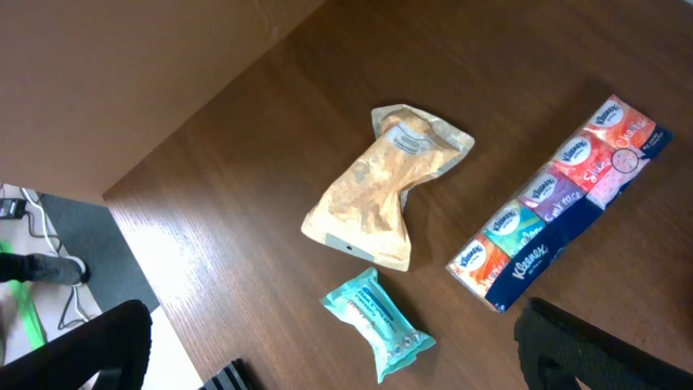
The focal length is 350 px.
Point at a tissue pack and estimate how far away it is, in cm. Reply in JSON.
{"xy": [574, 187], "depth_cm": 37.4}
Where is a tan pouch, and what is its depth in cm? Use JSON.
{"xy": [352, 222], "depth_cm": 44.8}
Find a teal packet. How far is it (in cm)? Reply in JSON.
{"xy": [357, 302], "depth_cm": 40.9}
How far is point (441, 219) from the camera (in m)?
0.45
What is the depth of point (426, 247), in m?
0.44
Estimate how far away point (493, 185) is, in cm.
44.4
